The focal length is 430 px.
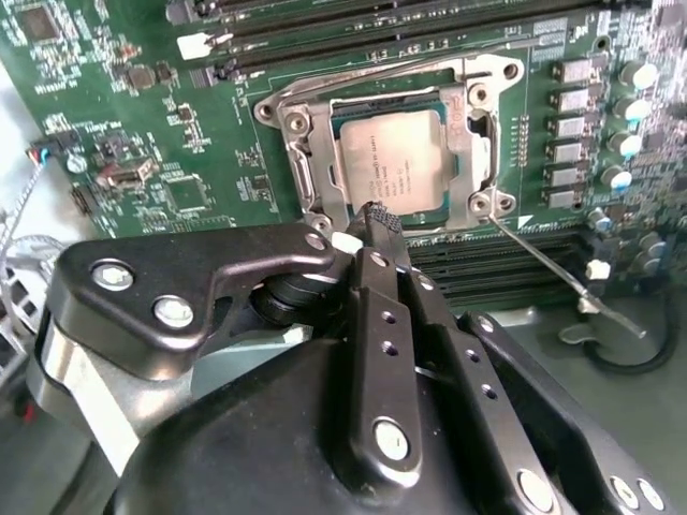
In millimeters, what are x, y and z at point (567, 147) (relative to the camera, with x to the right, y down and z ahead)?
(88, -42, 165)

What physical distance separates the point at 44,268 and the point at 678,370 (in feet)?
1.03

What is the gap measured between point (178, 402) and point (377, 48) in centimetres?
13.5

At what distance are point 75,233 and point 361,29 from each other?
0.18 metres

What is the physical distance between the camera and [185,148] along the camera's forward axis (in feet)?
0.58

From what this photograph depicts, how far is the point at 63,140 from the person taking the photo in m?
0.18

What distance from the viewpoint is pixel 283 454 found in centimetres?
6.3

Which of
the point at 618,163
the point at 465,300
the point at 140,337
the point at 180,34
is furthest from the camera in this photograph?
the point at 465,300

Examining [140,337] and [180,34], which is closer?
[140,337]

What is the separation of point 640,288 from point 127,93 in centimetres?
25.2

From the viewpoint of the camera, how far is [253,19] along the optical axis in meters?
0.15

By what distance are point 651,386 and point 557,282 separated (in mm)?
58

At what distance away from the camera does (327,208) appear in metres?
0.18

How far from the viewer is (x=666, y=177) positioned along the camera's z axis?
0.586 ft

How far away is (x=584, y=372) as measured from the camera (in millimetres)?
191

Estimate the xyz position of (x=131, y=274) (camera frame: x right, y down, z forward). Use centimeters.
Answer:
(-3.7, 0.4, 7.5)

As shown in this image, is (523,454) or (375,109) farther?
(375,109)

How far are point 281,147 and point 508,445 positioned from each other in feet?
0.46

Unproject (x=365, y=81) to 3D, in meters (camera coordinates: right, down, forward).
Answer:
(0.009, -0.065, 0.158)

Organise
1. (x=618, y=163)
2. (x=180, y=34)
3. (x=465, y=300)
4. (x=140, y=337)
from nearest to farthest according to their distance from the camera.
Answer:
(x=140, y=337), (x=180, y=34), (x=618, y=163), (x=465, y=300)

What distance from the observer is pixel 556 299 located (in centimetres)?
21.8

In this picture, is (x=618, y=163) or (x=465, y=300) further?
(x=465, y=300)

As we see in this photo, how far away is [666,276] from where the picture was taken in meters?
0.21
